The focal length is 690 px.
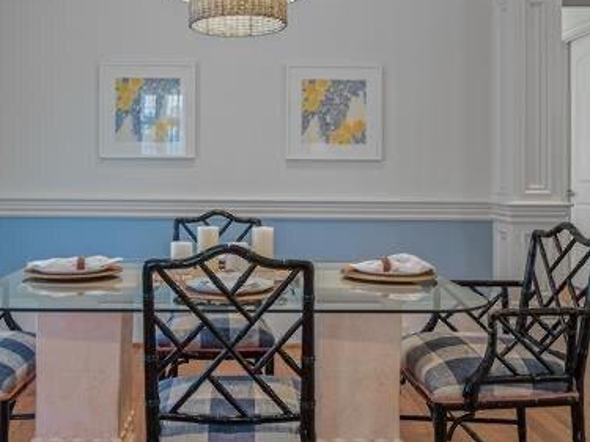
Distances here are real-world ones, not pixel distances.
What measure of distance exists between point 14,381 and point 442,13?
3.26 metres

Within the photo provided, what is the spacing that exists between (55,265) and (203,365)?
1.63 metres

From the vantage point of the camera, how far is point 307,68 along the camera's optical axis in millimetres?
4102

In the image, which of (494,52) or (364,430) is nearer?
(364,430)

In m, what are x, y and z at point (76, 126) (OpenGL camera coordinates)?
(-1.31, 0.57, -4.02)

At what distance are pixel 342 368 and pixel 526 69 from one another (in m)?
2.55

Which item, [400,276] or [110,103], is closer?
[400,276]

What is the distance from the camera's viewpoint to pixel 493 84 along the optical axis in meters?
4.24

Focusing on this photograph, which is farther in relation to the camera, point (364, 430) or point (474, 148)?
point (474, 148)

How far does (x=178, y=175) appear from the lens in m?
4.09

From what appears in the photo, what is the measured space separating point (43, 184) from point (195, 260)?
275cm

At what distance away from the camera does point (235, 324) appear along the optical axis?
108 inches

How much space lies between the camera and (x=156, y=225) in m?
4.09

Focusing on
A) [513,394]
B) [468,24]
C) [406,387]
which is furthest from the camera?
[468,24]

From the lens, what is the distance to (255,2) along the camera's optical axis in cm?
237

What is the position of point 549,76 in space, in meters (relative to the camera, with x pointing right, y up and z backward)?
(1.45, 0.83, -4.04)

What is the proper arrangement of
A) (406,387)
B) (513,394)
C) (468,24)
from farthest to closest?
(468,24), (406,387), (513,394)

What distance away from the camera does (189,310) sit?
173cm

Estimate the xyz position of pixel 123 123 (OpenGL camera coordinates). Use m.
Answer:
(-1.03, 0.58, -4.02)

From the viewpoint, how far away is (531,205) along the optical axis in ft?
13.2

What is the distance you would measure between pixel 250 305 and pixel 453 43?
2779 mm

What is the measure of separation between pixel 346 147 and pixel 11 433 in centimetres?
240

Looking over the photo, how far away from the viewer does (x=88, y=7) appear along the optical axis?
3.97 meters
